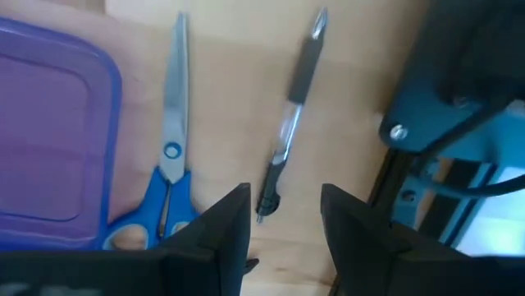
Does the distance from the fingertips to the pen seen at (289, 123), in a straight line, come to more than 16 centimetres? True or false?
False.
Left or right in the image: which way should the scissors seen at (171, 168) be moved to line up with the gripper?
Right.
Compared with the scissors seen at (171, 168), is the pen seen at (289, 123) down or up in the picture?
Up.
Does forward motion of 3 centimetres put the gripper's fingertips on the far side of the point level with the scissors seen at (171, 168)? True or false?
False.
